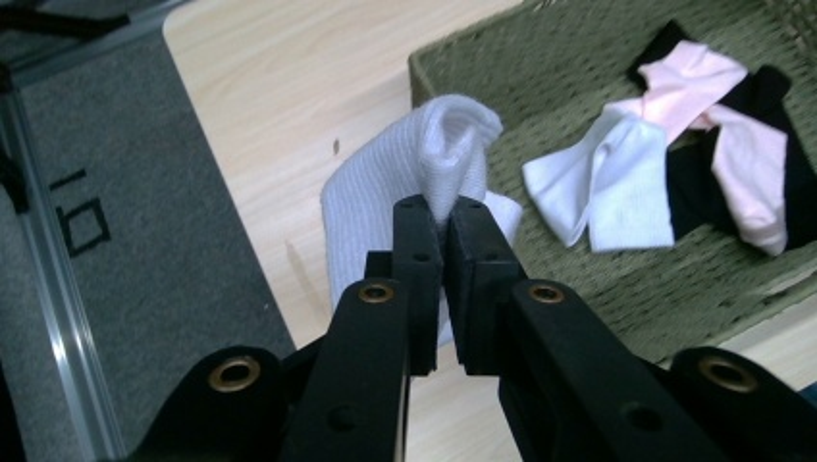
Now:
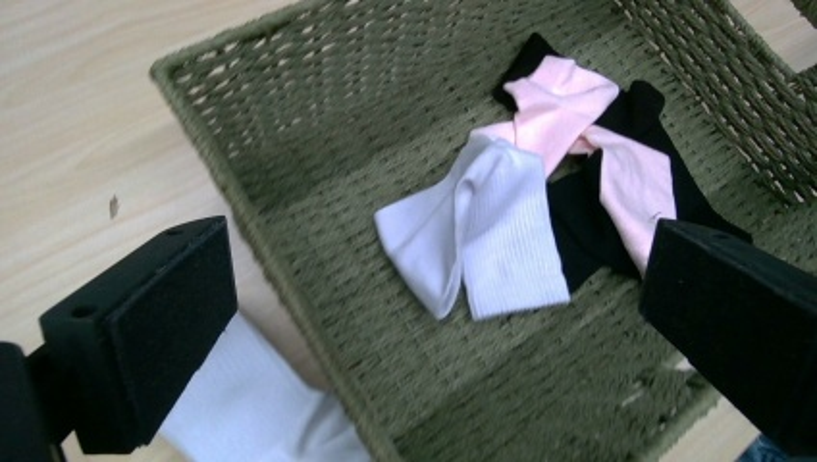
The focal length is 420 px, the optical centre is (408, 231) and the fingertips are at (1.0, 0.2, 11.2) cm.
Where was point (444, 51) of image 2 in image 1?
[591, 37]
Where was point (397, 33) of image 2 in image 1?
[561, 26]
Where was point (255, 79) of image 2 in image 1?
[460, 63]
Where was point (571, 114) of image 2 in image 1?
[696, 94]
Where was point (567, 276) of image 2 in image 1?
[674, 227]
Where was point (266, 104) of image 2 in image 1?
[460, 80]
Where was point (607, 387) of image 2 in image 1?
[696, 309]
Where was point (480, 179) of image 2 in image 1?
[615, 144]
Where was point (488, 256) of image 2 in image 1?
[609, 205]
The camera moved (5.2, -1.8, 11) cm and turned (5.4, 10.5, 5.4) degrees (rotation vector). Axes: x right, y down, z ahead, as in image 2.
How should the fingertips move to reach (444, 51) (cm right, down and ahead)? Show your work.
In image 1: (591, 37)
Lens distortion: small
Without the rotation = (591, 37) rotated by (-5.4, -10.5, -5.4) degrees = (485, 81)
Disparity in x = 485 − 444 = 41 px
Pixels from centre = 485 − 408 = 77 px
Depth = (focal length × move right − pixels from centre × move ahead) ÷ disparity = (420 × 5.2 − 77 × 11) ÷ 41 = (2184 − 847) ÷ 41 = 1337 ÷ 41 = 32.6 cm
Right of the camera = (x − centre x) × depth ÷ focal length = (444 − 408) × 32.6 ÷ 420 = 2.8 cm
Down from the camera = (y − centre y) × depth ÷ focal length = (51 − 231) × 32.6 ÷ 420 = -14.0 cm
From the fingertips = (right, down, depth) − fingertips = (2.8, -14.0, 32.6) − (1.0, 0.2, 11.2) = (1.8, -14.2, 21.4) cm
Between the fingers? no
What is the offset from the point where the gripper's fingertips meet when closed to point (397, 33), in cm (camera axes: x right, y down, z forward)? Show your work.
In image 1: (561, 26)
Lens distortion: small
Without the rotation = (561, 26) rotated by (-5.4, -10.5, -5.4) degrees = (458, 72)
Disparity in x = 458 − 397 = 61 px
Pixels from centre = 458 − 408 = 50 px
Depth = (focal length × move right − pixels from centre × move ahead) ÷ disparity = (420 × 5.2 − 50 × 11) ÷ 61 = (2184 − 550) ÷ 61 = 1634 ÷ 61 = 26.8 cm
Right of the camera = (x − centre x) × depth ÷ focal length = (397 − 408) × 26.8 ÷ 420 = -0.7 cm
Down from the camera = (y − centre y) × depth ÷ focal length = (33 − 231) × 26.8 ÷ 420 = -12.6 cm
From the fingertips = (right, down, depth) − fingertips = (-0.7, -12.6, 26.8) − (1.0, 0.2, 11.2) = (-1.7, -12.8, 15.6) cm
Between the fingers? no
